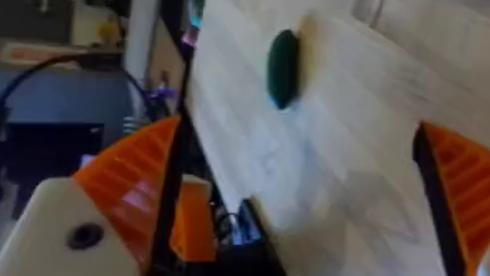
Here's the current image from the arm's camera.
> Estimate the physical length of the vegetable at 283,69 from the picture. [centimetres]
8.9 cm
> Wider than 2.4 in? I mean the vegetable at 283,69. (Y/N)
N
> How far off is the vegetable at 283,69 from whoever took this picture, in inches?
20.3 in
